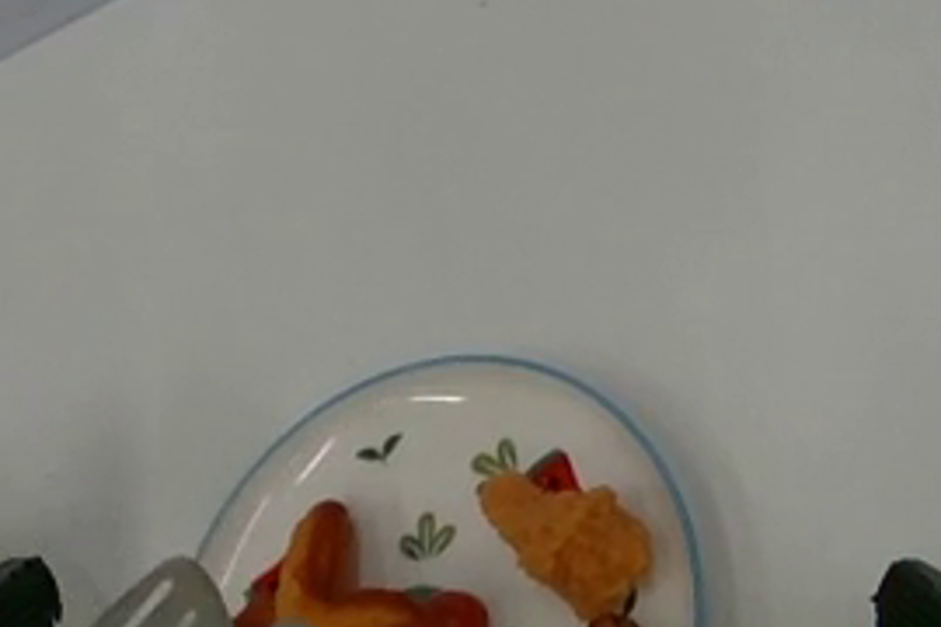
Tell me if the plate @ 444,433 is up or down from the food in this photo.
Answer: up
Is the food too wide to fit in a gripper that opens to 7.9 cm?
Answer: no
